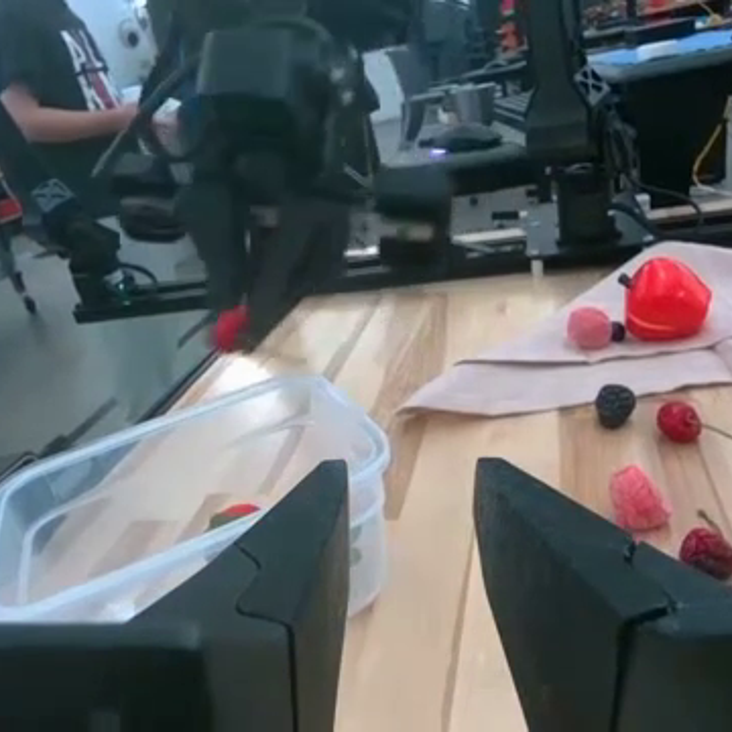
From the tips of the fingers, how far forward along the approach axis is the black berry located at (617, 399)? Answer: 28.3 centimeters
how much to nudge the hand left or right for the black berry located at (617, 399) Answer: Right by 15.6 centimeters
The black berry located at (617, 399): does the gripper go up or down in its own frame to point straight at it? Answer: Down
